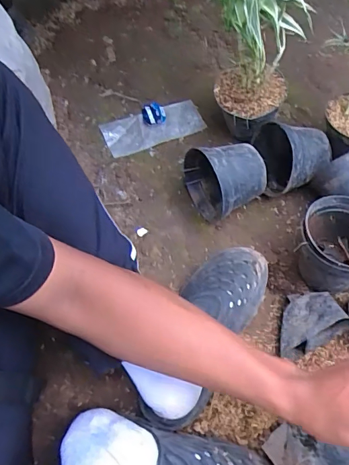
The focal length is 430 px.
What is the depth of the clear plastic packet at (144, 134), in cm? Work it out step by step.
Edges: (105, 142), (198, 111)
Physical size: about 19.3 cm
Apparent size = sqrt((198 - 105)^2 + (142 - 111)^2) = 98 px
Distance from the camera = focal length * physical size / apparent size = 430 * 19.3 / 98 = 84.7 cm
